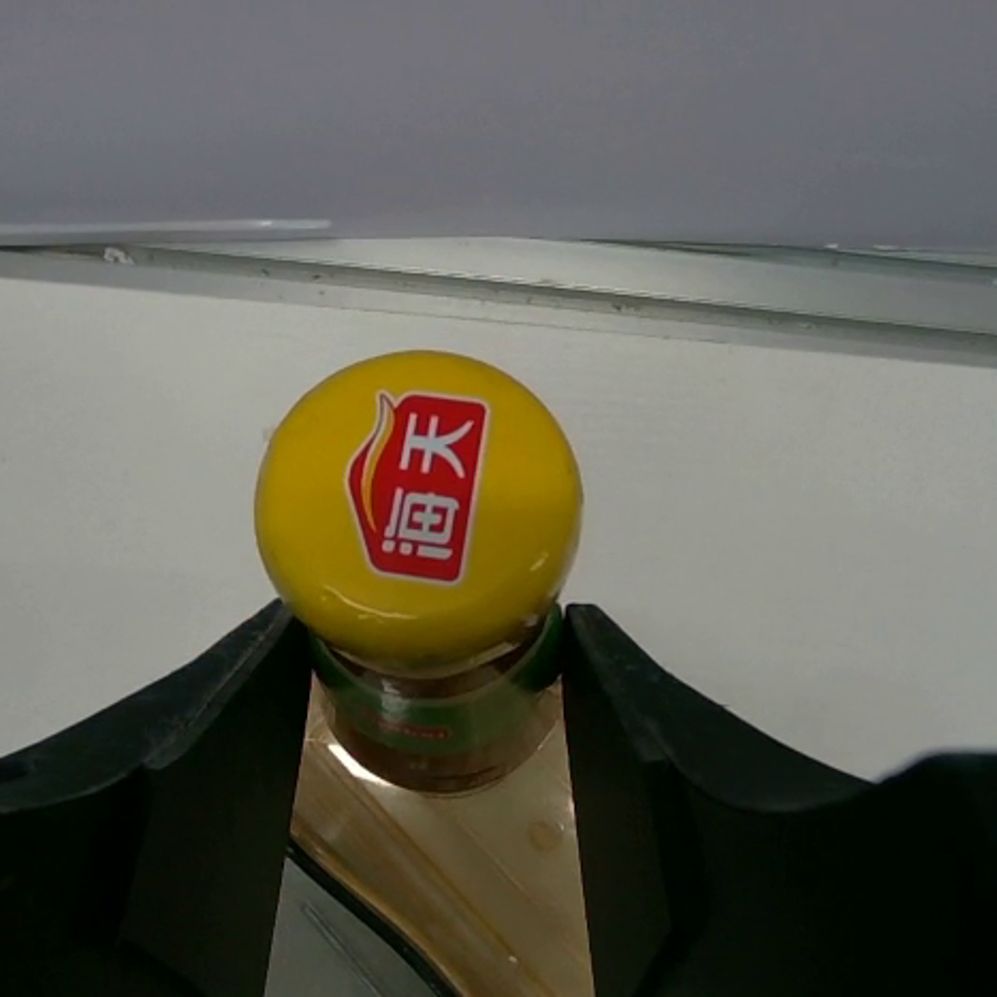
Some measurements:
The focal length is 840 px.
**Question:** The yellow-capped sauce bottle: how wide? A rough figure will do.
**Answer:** 3 centimeters

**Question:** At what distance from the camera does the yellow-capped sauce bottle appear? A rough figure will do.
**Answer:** 9 centimeters

